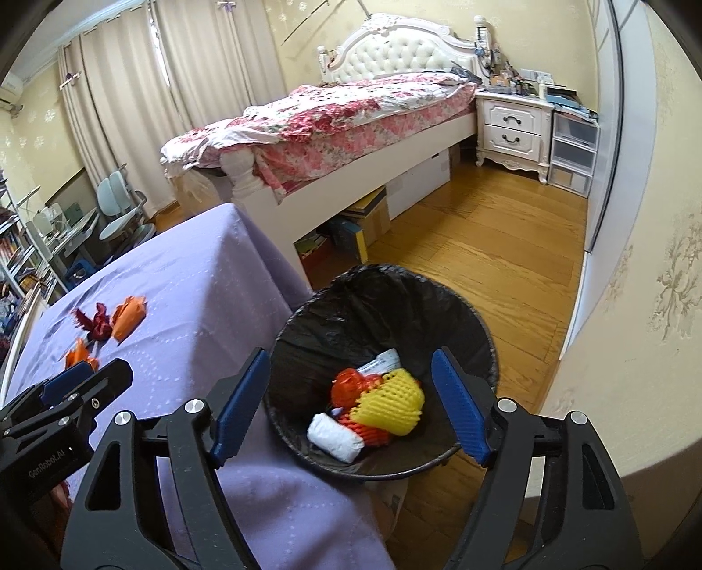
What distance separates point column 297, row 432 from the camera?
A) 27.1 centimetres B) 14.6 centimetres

A

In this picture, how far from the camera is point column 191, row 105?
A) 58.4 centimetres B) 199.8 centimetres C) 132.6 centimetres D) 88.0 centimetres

B

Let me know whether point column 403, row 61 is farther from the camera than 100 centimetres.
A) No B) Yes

B

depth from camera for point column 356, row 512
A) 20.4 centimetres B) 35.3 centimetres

A

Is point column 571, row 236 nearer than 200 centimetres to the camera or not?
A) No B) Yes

B

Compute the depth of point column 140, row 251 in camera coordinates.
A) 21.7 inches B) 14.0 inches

B

